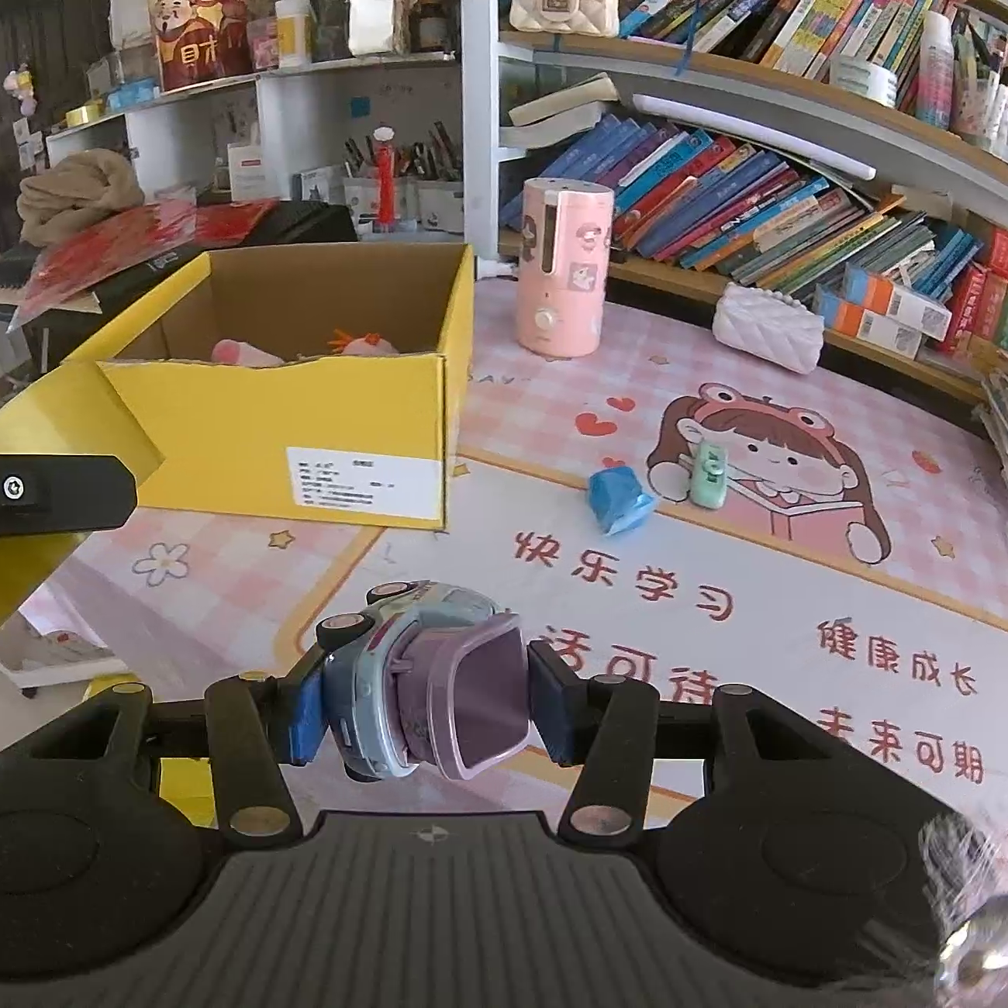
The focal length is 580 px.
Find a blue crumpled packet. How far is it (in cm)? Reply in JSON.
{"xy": [617, 499], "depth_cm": 34.7}
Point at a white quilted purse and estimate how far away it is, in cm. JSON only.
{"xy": [767, 326], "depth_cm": 50.8}
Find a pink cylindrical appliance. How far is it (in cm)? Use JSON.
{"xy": [562, 267], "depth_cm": 46.9}
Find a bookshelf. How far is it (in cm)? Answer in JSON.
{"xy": [799, 202], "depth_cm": 52.1}
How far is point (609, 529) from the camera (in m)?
0.344
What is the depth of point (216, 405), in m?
0.309
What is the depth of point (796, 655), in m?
0.275
